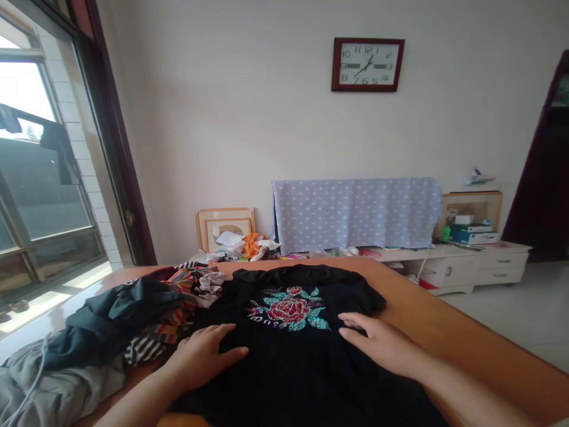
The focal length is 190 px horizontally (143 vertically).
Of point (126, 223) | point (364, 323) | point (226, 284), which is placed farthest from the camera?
point (126, 223)

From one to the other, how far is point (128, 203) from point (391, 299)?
1554 millimetres

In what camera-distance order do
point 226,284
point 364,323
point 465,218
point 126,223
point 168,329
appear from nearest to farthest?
point 364,323 → point 168,329 → point 226,284 → point 126,223 → point 465,218

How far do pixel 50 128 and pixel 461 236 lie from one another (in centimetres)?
397.6

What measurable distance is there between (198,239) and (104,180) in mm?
853

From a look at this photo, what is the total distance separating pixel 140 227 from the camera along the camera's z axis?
1.317 metres

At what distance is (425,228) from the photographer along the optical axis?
5.738 ft

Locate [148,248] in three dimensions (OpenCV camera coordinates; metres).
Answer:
(-1.117, 0.377, 1.428)

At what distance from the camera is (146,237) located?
4.555 feet

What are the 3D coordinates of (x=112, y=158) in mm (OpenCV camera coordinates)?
(-1059, -451, 1087)

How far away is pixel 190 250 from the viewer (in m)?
1.619

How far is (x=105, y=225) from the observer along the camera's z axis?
1.256 metres

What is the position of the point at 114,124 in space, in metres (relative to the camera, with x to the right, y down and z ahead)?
(-1.028, -0.706, 1.076)

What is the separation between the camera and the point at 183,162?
1361 mm

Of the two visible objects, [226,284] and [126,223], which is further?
[126,223]

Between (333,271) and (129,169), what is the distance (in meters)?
1.445

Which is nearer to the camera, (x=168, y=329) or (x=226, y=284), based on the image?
(x=168, y=329)

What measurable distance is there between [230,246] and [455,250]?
72.51 inches

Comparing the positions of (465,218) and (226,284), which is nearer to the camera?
(226,284)

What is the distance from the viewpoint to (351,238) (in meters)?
1.605

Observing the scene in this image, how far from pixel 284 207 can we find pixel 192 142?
88.8 cm

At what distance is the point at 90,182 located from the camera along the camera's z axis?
1175 mm

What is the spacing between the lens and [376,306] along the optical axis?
54.0 cm
